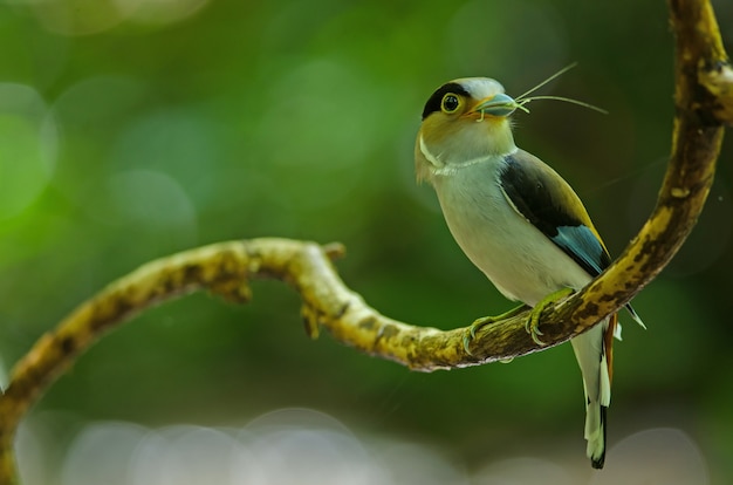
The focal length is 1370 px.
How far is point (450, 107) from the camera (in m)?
0.522
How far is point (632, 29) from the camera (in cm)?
66.4
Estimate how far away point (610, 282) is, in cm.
47.8
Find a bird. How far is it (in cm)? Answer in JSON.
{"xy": [516, 221], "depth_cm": 53.7}
